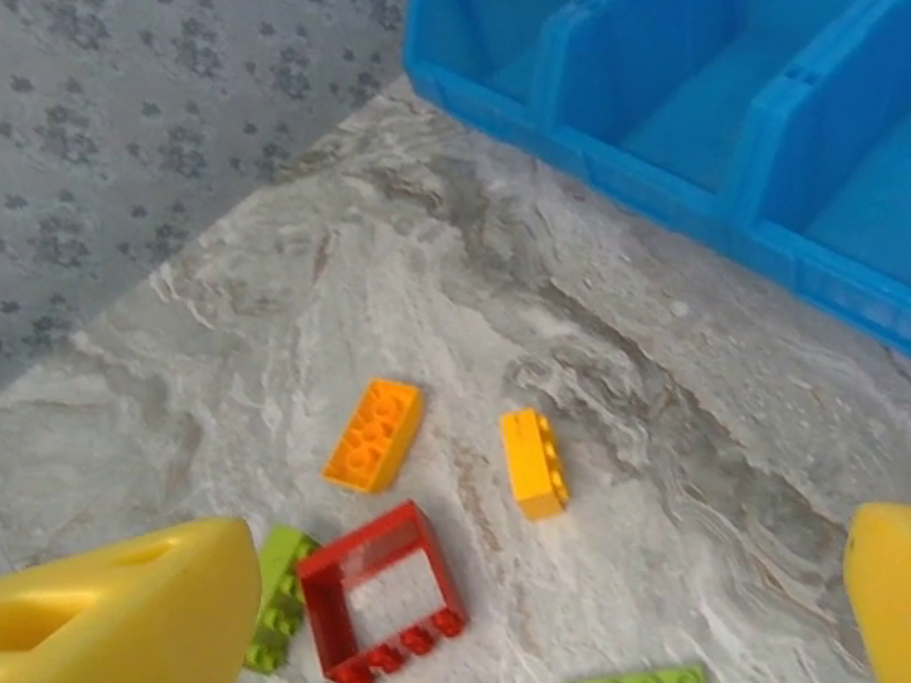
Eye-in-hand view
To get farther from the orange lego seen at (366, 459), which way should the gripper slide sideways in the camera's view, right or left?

right

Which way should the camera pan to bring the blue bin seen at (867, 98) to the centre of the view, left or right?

right

